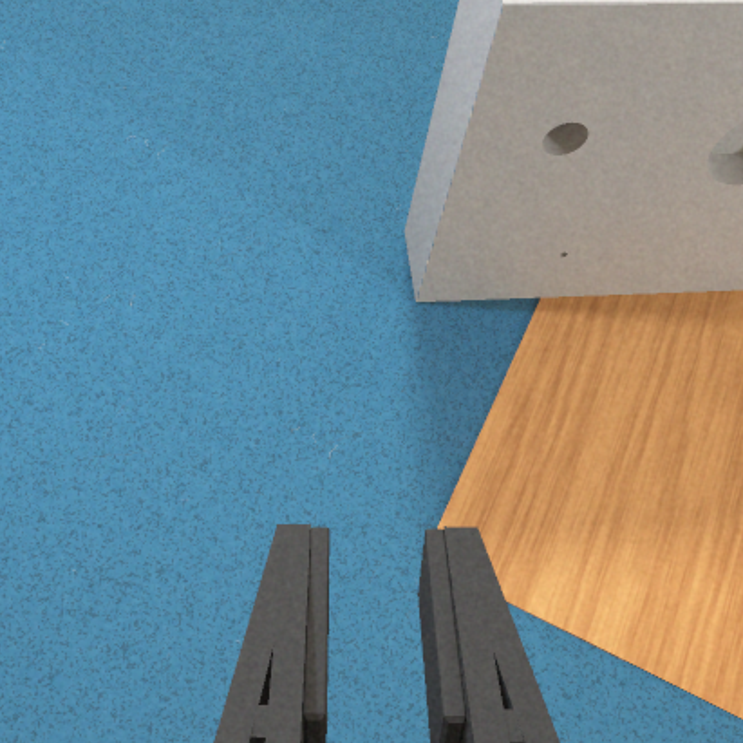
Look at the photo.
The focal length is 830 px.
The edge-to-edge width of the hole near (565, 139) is 2.1 cm.
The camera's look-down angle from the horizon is 61°.
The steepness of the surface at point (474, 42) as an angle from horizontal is 90°.
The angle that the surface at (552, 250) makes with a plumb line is 0°.
